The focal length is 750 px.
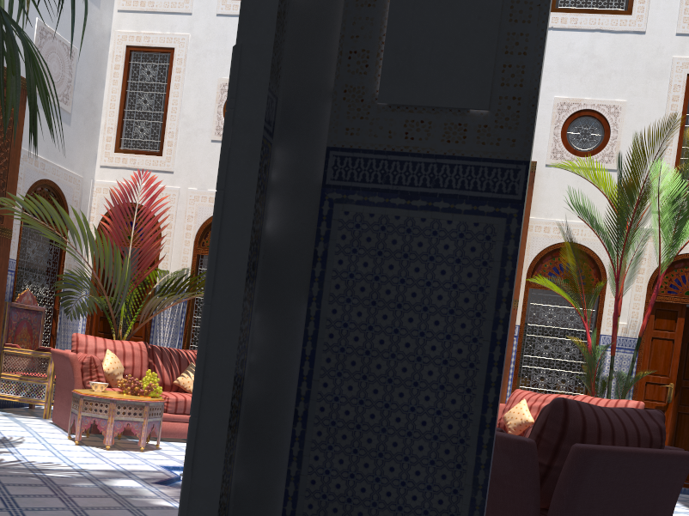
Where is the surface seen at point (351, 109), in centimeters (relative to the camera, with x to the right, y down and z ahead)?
(2, -34, 184)

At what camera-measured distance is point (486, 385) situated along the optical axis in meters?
1.66

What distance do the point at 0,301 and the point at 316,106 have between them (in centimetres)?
477

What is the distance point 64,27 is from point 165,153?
122 centimetres

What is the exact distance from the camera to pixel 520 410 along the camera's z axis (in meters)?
5.02

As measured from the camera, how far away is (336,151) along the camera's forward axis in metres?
1.83

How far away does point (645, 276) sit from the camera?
601 centimetres

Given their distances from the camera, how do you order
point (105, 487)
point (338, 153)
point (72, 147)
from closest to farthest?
point (338, 153), point (105, 487), point (72, 147)

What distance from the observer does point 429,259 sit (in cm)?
174

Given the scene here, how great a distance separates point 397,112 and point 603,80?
16.7ft

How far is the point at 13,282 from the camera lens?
617 centimetres

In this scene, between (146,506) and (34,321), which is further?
(34,321)

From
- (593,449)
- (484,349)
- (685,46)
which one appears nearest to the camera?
(484,349)

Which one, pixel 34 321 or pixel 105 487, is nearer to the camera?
pixel 105 487

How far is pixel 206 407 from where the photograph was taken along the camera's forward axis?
4.93 feet

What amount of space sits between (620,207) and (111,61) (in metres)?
4.79

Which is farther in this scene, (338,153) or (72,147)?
(72,147)

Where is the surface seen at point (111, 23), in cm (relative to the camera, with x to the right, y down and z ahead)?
(-211, -208, 743)

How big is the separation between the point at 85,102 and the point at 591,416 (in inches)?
235

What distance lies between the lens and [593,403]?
4701 mm

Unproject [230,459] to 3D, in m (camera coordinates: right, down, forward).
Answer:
(-0.27, 0.47, 1.74)

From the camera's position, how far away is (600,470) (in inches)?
85.0

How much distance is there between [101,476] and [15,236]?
3179 millimetres
